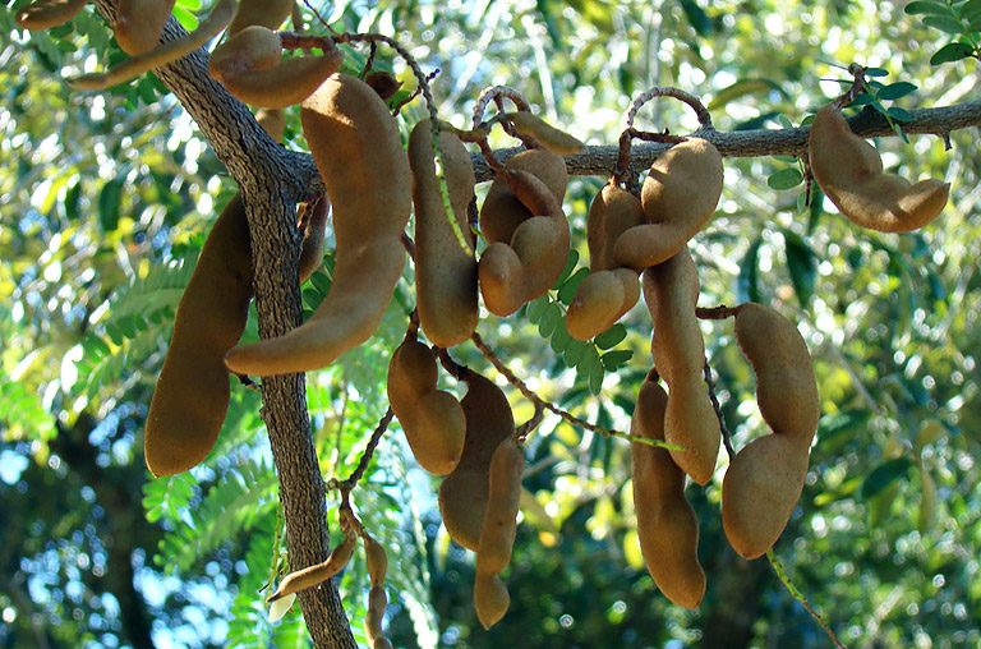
real distance the brown pod at pixel (358, 228) to the thin twig at pixel (557, 409) = 11 centimeters
longest extent of the thin twig at pixel (557, 409) = 9 centimeters
the brown pod at pixel (358, 228) z-depth = 56 centimeters
the thin twig at pixel (557, 409) distance from lens = 61 centimeters
